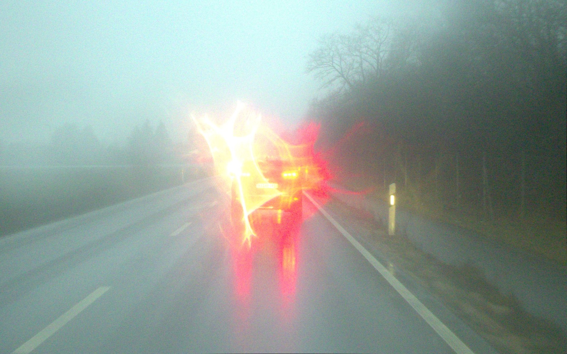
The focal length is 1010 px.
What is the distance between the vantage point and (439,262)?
638 inches

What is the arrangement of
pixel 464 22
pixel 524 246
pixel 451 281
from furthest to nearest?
pixel 464 22 > pixel 524 246 > pixel 451 281

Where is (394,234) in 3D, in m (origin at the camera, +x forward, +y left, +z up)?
(20.34, -2.27, -1.22)

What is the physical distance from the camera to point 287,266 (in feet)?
78.1

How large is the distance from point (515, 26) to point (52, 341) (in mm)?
22249

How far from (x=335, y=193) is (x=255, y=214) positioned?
196 cm

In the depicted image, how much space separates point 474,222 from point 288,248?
6448 millimetres

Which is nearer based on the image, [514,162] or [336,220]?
[336,220]

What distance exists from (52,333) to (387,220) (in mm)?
12410

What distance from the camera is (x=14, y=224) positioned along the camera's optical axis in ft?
79.5

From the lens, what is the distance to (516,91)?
2956 centimetres

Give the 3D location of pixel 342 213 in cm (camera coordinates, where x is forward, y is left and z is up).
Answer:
(2408, -144, -95)

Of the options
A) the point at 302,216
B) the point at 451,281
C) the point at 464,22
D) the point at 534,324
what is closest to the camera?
the point at 534,324

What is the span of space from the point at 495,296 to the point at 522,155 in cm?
1927

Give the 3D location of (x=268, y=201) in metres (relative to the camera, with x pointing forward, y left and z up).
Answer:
(23.77, 0.30, -0.66)

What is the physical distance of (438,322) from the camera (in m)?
9.47

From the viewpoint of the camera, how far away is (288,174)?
23829 millimetres

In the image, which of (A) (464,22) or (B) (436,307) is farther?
(A) (464,22)

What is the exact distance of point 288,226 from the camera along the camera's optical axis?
78.8 ft

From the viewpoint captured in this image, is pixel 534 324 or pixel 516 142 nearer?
pixel 534 324

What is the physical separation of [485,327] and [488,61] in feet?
72.9

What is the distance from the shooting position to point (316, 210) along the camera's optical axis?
23.9 m

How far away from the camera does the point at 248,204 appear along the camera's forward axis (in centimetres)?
2386
